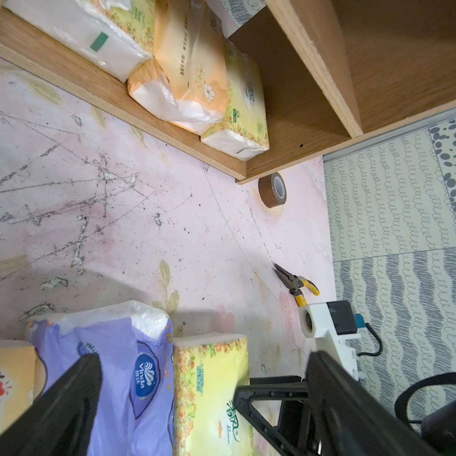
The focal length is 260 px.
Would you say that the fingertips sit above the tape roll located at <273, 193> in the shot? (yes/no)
no
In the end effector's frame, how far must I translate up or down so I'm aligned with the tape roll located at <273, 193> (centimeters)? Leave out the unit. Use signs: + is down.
6.7
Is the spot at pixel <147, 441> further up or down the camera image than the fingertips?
down
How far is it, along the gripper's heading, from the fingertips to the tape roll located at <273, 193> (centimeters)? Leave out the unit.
34.4
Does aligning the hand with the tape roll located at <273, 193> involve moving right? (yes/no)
yes
